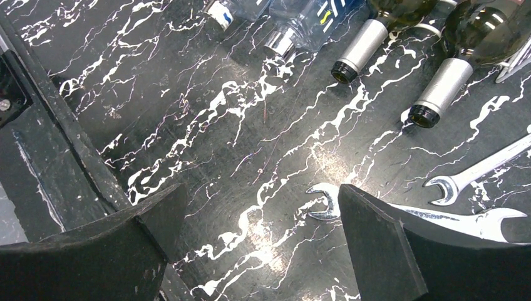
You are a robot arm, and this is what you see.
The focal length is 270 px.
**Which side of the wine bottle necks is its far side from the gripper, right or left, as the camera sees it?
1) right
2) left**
1) right

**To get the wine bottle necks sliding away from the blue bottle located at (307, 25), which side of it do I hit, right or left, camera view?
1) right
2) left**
2) left

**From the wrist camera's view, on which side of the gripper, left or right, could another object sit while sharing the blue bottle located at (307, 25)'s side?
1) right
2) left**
1) right

